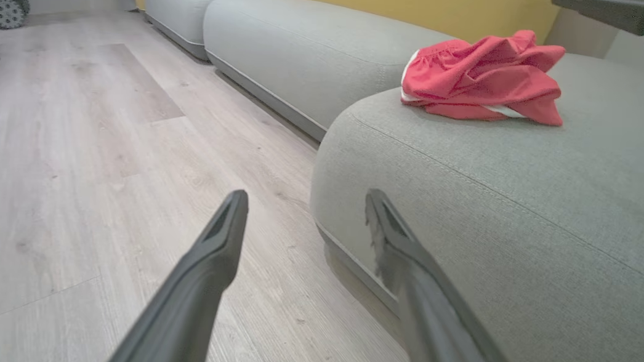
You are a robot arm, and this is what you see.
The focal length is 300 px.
Question: Is the spot at pixel (x=584, y=326) nearer the camera than the spot at pixel (x=165, y=3) is? (Y/N)
Answer: Y.

Question: Calculate the distance from the spot at pixel (x=91, y=223) to the spot at pixel (x=165, y=3). Measure in m.
Answer: 1.661

Question: What's the depth to the spot at pixel (x=353, y=310)? Measure in m.
Answer: 0.577

Question: How far off is the spot at pixel (x=114, y=36) from whoever took this picture? Measure in m.
Answer: 1.929

Question: How far into the scene is the spot at pixel (x=483, y=222), counting from the camera? Measure in m.
Answer: 0.338

Question: Depth estimate for the spot at pixel (x=275, y=58), please. Measure in m.
Answer: 1.002

Question: How far back from the lens is the spot at pixel (x=91, y=223)? Measure in m.
Answer: 0.664

